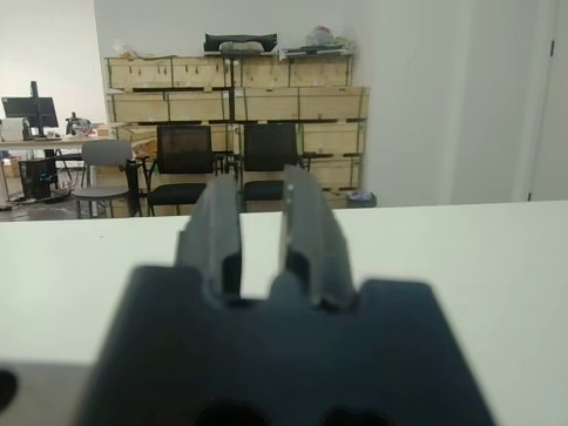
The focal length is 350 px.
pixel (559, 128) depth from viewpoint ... 2.15 m
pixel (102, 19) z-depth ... 2.79 m
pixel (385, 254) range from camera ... 0.48 m
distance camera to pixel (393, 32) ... 2.43 m
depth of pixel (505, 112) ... 2.40 m
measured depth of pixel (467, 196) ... 2.58 m
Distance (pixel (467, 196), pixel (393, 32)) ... 1.27 m
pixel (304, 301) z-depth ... 0.06 m
